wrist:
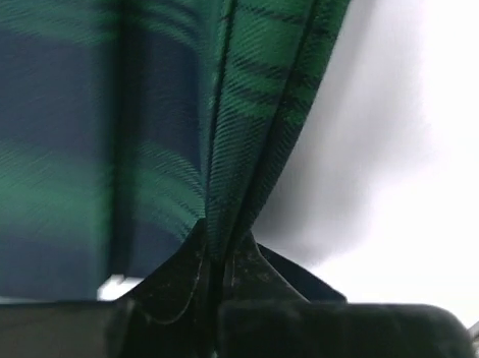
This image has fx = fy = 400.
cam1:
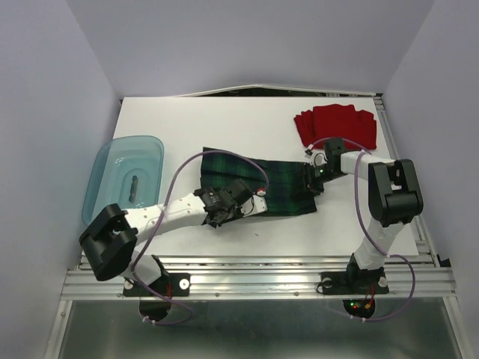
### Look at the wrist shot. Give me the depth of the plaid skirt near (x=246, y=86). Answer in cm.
About 11cm.

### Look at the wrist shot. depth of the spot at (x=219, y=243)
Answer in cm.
About 12cm.

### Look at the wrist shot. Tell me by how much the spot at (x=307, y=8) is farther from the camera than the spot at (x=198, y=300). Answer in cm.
About 2cm.

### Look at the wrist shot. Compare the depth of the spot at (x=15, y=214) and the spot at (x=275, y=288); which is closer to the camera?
The spot at (x=275, y=288).

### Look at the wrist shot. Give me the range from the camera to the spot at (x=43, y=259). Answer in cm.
About 17cm.

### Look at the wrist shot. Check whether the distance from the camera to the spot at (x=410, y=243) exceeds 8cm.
Yes.

